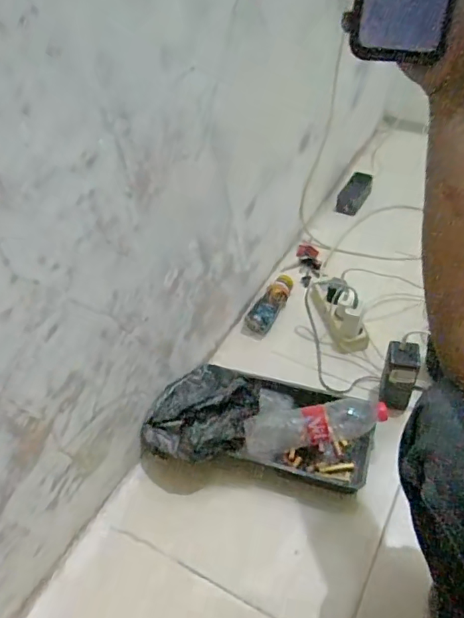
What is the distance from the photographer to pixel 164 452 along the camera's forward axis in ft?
2.520

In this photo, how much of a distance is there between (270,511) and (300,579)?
0.364 ft

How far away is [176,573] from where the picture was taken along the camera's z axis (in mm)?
719

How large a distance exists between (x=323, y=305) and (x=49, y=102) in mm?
701

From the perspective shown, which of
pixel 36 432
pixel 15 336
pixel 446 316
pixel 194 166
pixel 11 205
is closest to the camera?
pixel 446 316

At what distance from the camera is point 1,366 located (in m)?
0.524

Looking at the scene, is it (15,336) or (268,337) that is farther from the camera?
(268,337)

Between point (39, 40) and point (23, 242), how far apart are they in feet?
0.593

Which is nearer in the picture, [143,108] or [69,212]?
[69,212]

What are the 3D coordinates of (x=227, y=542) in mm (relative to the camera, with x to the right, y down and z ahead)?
(-4, 355, 746)

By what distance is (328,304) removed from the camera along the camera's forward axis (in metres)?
1.027

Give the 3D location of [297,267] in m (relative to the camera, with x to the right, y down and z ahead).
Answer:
(0.156, -0.097, 1.132)

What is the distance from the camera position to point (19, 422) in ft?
1.891

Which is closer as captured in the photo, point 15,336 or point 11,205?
point 11,205

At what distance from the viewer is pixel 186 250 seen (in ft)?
2.553

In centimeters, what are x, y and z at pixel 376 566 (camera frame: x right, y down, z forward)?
(20.8, 36.9, 68.0)

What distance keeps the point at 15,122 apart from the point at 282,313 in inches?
26.93

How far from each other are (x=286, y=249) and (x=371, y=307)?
26.3 centimetres

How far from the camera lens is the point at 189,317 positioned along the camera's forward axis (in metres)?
0.829

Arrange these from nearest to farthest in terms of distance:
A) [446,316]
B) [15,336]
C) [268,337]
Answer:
1. [446,316]
2. [15,336]
3. [268,337]

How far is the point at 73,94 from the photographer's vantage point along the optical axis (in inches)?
19.60

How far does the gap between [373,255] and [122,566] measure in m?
0.844

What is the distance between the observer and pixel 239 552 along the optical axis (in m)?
0.735
